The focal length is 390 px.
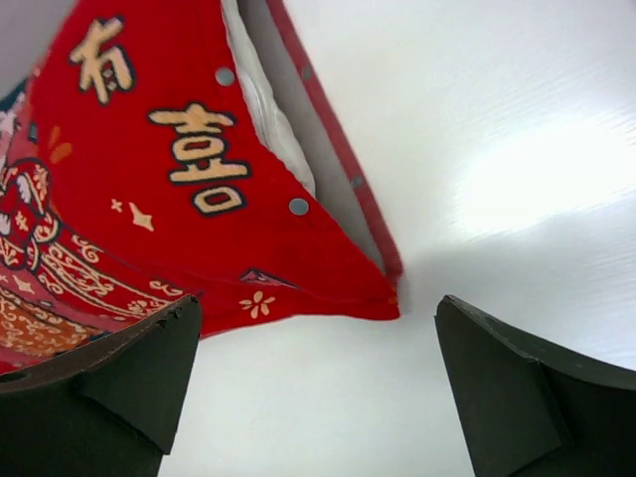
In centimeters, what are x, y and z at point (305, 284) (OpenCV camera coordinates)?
(-1.4, 3.5, 31.4)

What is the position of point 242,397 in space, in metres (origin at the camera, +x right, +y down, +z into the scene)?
(-0.097, 0.190, 0.475)

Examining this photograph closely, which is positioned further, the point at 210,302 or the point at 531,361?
the point at 210,302

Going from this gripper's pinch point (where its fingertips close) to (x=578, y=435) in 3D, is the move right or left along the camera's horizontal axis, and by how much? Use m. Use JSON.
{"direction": "right", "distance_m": 0.046}

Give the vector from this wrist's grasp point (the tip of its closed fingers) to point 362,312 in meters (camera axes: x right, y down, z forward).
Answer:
(0.038, 0.043, 0.212)

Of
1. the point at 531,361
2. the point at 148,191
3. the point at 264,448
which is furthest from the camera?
the point at 264,448

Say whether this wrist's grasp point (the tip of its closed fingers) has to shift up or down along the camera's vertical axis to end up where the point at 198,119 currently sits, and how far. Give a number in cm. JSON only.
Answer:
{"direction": "up", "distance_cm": 11.0}

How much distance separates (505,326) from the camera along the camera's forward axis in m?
0.105

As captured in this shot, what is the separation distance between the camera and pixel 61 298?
39.0 centimetres

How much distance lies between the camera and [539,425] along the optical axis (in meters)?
0.079

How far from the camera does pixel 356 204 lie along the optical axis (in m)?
0.380

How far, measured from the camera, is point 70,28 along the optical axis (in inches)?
11.98

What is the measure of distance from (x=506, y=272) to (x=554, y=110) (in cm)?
12.9

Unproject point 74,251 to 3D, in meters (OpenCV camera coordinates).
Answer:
(-0.219, 0.009, 0.341)

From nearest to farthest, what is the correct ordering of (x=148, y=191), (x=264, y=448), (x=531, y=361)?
(x=531, y=361), (x=148, y=191), (x=264, y=448)

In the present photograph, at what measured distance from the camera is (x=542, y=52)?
0.959 feet

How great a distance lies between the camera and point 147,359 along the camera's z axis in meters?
0.102

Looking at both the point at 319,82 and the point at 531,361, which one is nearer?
the point at 531,361

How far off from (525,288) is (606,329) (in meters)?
0.061

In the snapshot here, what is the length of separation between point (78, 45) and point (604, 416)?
0.379 meters

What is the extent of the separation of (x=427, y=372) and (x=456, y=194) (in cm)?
16.4

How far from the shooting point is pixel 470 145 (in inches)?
12.74

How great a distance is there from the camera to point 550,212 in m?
0.299

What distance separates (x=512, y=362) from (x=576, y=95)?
0.277 m

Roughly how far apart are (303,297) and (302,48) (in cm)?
25.0

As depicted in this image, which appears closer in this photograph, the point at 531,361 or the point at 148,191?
the point at 531,361

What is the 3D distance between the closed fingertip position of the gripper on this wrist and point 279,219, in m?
0.139
